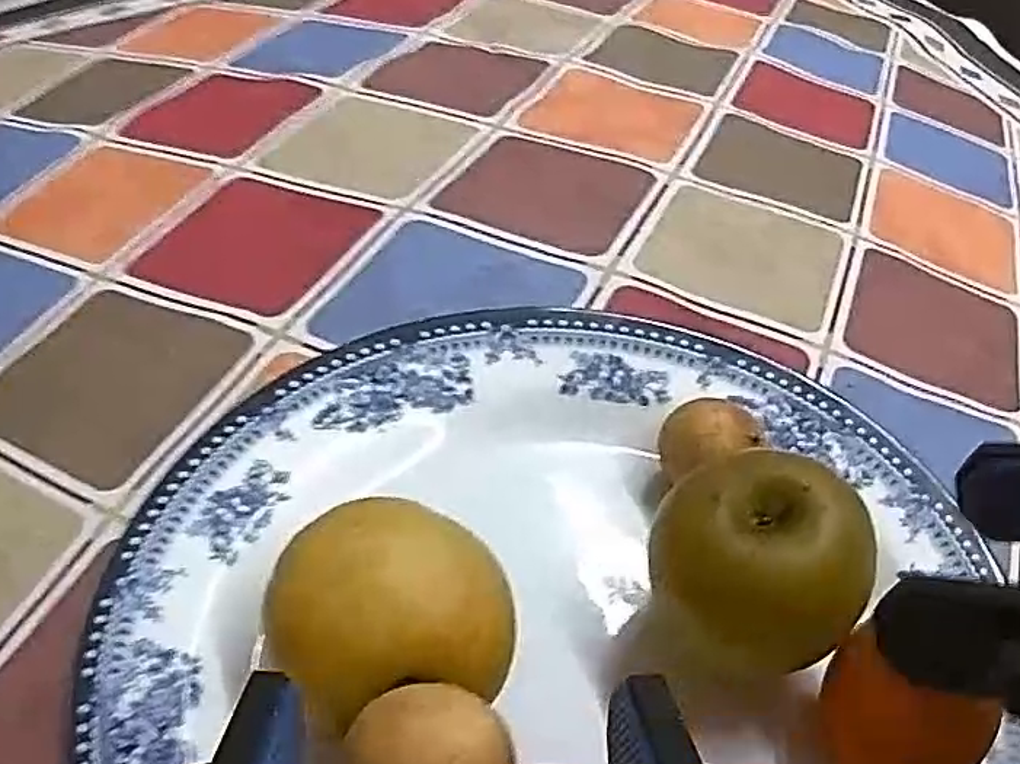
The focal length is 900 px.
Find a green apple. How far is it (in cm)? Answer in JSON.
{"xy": [760, 542], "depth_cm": 16.5}
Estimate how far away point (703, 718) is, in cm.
18.4
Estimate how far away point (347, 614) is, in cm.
15.3
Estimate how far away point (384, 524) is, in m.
0.16
